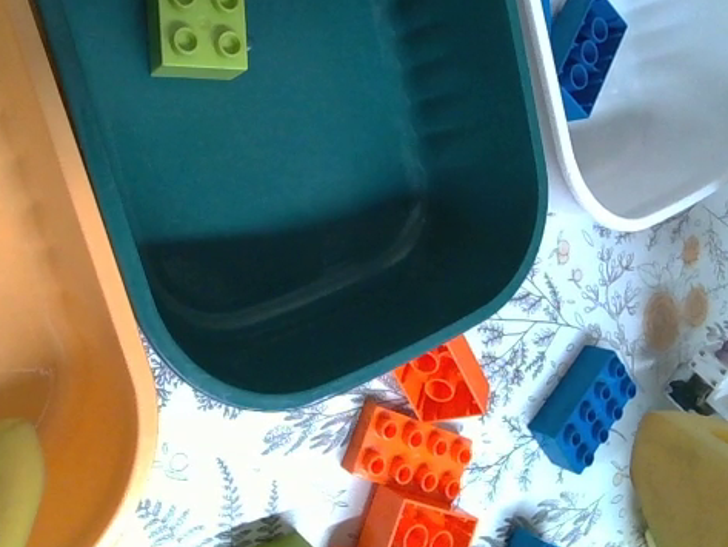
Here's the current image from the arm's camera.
As the camera sees it, on which side, left or right, is the orange lego at column 447, row 387 free to be touched without a sideways swipe also catching the lime brick at column 196, row 14?
Right
Scanning the photo from top to bottom, which of the lime brick at column 196, row 14 or the orange lego at column 447, row 387 would you reach last?
The orange lego
If the photo were rotated 180 degrees, would the lime brick at column 196, row 14 be to the right or left of the orange lego at column 447, row 387?
Right
